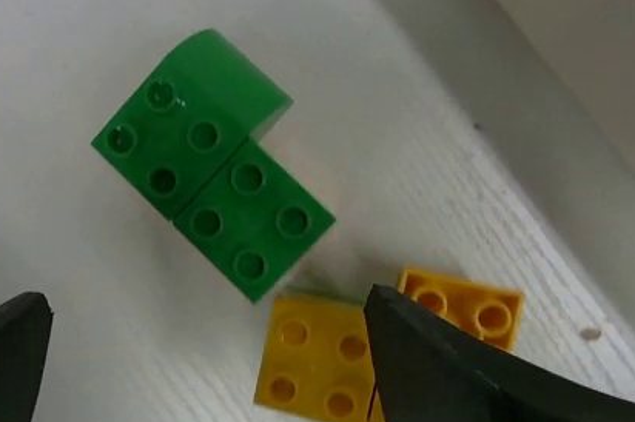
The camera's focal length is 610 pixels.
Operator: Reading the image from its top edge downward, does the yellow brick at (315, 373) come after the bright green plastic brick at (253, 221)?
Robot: yes
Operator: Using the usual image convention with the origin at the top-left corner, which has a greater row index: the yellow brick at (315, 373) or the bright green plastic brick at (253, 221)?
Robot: the yellow brick
